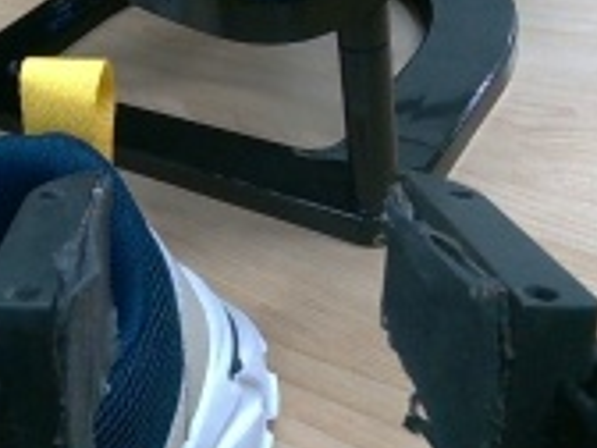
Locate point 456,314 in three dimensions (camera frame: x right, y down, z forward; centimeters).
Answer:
(1.6, 0.9, 8.4)

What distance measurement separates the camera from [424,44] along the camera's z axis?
35.3 centimetres

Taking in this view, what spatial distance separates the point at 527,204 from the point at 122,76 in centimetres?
21.0

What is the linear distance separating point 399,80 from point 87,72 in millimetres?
189

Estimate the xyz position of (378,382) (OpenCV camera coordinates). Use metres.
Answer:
(0.023, 0.047, 0.239)

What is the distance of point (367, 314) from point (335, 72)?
0.15m

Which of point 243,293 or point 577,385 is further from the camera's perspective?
point 243,293

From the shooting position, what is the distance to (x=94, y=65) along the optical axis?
173mm

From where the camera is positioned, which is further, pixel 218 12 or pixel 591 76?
pixel 591 76

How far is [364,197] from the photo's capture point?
0.899 feet

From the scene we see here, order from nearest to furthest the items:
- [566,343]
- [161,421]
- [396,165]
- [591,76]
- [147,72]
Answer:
1. [566,343]
2. [161,421]
3. [396,165]
4. [591,76]
5. [147,72]

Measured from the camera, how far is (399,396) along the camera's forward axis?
23.5 centimetres

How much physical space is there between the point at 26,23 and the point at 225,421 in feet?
1.02

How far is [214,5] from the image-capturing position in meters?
0.22

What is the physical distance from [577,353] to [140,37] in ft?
1.24

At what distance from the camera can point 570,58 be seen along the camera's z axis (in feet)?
1.16

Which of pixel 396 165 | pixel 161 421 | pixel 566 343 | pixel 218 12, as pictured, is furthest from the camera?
pixel 396 165

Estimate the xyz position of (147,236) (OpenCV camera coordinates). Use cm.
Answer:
(-3.4, 0.3, 17.0)

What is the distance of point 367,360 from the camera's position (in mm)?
245

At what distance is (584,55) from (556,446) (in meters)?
0.30

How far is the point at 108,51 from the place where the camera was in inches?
16.12

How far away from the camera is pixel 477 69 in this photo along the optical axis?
334 millimetres

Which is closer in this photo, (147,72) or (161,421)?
(161,421)
